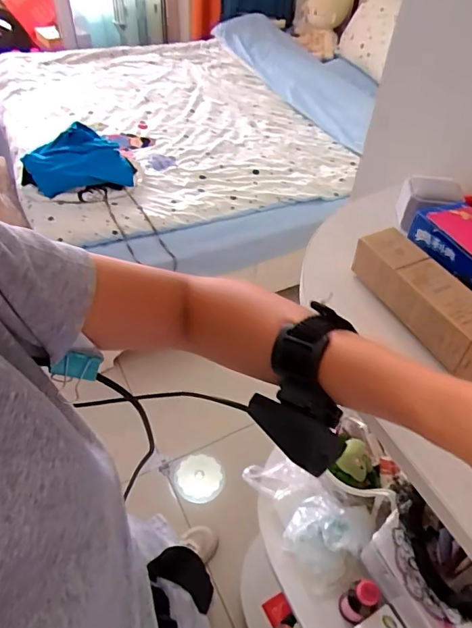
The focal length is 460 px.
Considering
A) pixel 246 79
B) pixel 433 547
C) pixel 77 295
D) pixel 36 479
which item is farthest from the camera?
pixel 246 79

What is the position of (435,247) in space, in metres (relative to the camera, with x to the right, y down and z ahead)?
(0.177, -0.059, 0.410)

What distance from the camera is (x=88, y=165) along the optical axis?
1.532 meters

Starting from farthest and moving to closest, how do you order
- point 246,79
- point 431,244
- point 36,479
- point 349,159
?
point 246,79 > point 349,159 > point 431,244 > point 36,479

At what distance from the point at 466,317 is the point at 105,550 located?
11.44 inches

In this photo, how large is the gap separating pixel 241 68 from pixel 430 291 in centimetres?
257.2

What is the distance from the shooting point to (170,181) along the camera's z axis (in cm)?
170.5

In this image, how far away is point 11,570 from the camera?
0.205 m

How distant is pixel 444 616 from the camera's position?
1.697 ft

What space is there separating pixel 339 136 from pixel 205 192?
2.559ft

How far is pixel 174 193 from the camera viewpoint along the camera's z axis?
164.0 centimetres

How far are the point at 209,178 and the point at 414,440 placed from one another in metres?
1.544

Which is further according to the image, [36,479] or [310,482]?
[310,482]

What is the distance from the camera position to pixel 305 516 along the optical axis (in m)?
0.734

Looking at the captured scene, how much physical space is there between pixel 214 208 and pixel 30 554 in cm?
142.8

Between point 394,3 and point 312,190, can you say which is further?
point 394,3

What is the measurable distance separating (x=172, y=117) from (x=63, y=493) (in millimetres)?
2085

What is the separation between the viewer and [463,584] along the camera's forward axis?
539 millimetres

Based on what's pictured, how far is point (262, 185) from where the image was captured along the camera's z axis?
66.64 inches

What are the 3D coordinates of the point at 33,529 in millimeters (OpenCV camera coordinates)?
(-97, 103, 220)

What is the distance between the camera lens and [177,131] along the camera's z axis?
6.487 ft

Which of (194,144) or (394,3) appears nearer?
(194,144)

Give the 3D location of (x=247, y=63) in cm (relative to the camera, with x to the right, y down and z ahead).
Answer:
(6.2, -140.6, 258.5)
